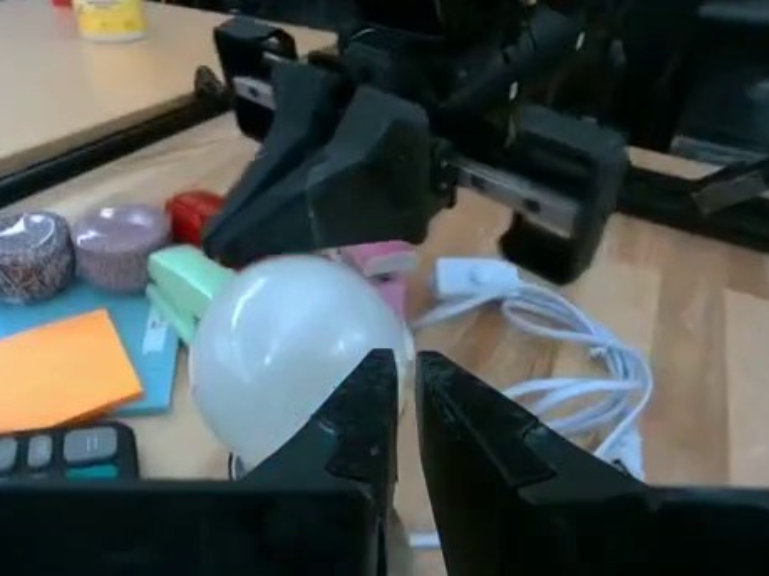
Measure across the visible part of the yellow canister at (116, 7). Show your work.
Physical size ≈ 10.3 cm
Opposite edges: (74, 7), (143, 7)
Size in the image = 143 − 74 = 69 px
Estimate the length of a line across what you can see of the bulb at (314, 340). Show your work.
Physical size ≈ 5.6 cm
Opposite edges: (191, 393), (389, 308)
Size in the image = √((389 − 191)² + (393 − 308)²) = 215 px
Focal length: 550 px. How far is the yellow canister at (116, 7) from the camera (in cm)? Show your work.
Depth = focal length × physical size ÷ size in the image = 550 × 10.3 ÷ 69 = 82.1 cm
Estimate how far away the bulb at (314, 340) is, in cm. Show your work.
Depth = focal length × physical size ÷ size in the image = 550 × 5.6 ÷ 215 = 14.3 cm
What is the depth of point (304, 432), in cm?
7.1
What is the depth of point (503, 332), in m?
0.355
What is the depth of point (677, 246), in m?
0.461
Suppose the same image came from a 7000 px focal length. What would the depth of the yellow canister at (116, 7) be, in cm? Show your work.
Depth = focal length × physical size ÷ size in the image = 7000 × 10.3 ÷ 69 = 1044.9 cm
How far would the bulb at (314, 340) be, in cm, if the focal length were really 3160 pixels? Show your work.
Depth = focal length × physical size ÷ size in the image = 3160 × 5.6 ÷ 215 = 82.3 cm
